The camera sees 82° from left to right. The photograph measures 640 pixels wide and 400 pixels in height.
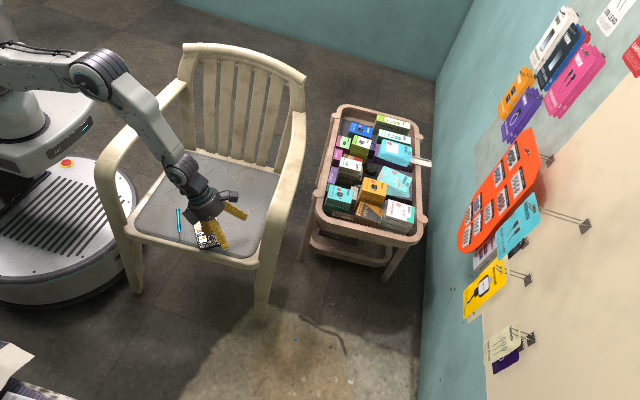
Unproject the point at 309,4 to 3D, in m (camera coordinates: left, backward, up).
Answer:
(0.079, -2.759, 1.468)

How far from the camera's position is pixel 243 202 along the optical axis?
1.23 m

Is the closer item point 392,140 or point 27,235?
point 27,235

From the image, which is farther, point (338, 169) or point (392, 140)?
point (392, 140)

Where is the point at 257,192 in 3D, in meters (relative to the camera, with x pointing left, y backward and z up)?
(0.217, -1.274, 0.026)

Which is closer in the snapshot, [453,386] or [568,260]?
[568,260]

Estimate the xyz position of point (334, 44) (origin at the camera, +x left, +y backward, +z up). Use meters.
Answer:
(-0.116, -2.927, 1.239)

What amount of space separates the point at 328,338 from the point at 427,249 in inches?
26.47

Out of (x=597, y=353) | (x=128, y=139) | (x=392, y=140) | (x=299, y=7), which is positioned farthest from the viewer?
(x=299, y=7)

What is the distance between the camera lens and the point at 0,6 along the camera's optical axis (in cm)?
95.1

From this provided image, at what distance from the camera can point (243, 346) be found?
1.34 metres

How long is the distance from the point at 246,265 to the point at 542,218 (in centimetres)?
80.1

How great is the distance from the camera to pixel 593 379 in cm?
60.6

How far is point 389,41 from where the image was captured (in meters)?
2.81

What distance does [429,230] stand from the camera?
1841mm

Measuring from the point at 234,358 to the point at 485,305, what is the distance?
0.87 metres

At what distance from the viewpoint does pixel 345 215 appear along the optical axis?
4.161ft

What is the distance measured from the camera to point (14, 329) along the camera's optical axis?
4.071 feet

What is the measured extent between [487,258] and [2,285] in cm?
143.5

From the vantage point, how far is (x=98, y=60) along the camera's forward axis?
744 mm

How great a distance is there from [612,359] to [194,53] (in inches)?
49.44

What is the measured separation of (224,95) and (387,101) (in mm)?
1627

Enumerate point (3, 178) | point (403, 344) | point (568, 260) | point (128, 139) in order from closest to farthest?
point (568, 260), point (128, 139), point (3, 178), point (403, 344)
